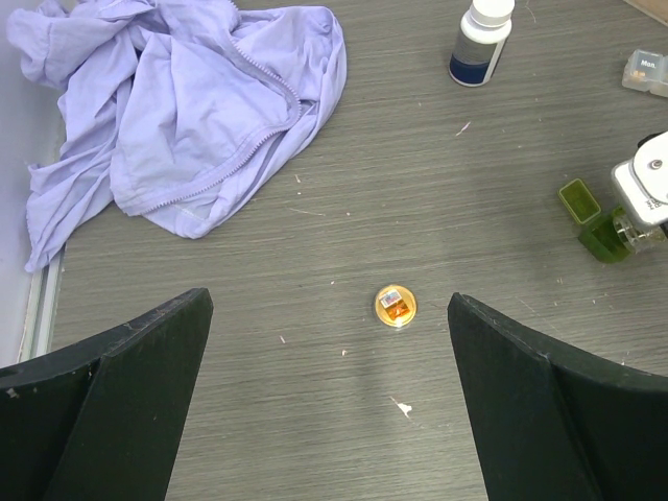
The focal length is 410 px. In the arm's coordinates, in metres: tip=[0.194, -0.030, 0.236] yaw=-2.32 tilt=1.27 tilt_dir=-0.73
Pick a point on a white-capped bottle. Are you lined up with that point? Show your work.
White-capped bottle: pixel (485, 26)
Going straight down, the gripper lands at: (344, 367)
Gap right in the image ≈ 0.140 m
Gap up in the image ≈ 0.308 m
Image right, in the arm's axes = (cos(yaw), sin(yaw)) = (cos(-2.32), sin(-2.32)) = (-0.681, -0.732)
Image up, in the arm's axes = (-sin(yaw), cos(yaw)) = (0.732, -0.681)
Move = gap right × image right + gap up × image up = 0.140 × (-0.681, -0.732) + 0.308 × (0.732, -0.681) = (0.130, -0.312) m
Goal = tip + move = (0.194, -0.030) + (0.130, -0.312) = (0.324, -0.342) m
Length of the move = √(0.130² + (-0.312)²) = 0.338 m
Lined up (within 0.02 m)? 0.338 ≥ 0.02, so no
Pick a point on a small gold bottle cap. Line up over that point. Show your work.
Small gold bottle cap: pixel (395, 305)
Going straight down, the gripper lands at: (344, 367)
Gap right in the image ≈ 0.044 m
Gap up in the image ≈ 0.051 m
Image right, in the arm's axes = (cos(yaw), sin(yaw)) = (cos(-2.32), sin(-2.32)) = (-0.681, -0.732)
Image up, in the arm's axes = (-sin(yaw), cos(yaw)) = (0.732, -0.681)
Move = gap right × image right + gap up × image up = 0.044 × (-0.681, -0.732) + 0.051 × (0.732, -0.681) = (0.007, -0.067) m
Goal = tip + move = (0.194, -0.030) + (0.007, -0.067) = (0.201, -0.097) m
Length of the move = √(0.007² + (-0.067)²) = 0.067 m
Lined up already (within 0.02 m)? 0.067 ≥ 0.02, so no
